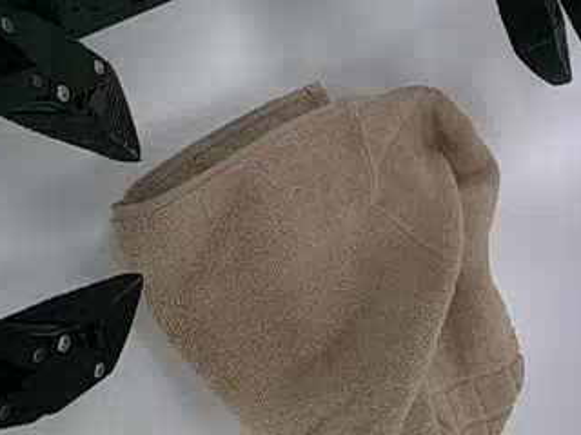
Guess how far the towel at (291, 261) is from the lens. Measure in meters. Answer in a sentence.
The towel at (291, 261) sits 0.246 meters from the camera.
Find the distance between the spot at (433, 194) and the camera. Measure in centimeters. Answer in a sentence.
The z-distance from the camera to the spot at (433, 194) is 29.5 centimeters.
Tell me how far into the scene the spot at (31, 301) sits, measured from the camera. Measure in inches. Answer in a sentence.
The spot at (31, 301) sits 8.1 inches from the camera.
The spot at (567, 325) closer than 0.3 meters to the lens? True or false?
false
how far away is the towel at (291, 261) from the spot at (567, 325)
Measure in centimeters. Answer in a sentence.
In the real scene, the spot at (567, 325) and the towel at (291, 261) are separated by 35.5 centimeters, point to point.
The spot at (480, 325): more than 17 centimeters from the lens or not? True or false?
true
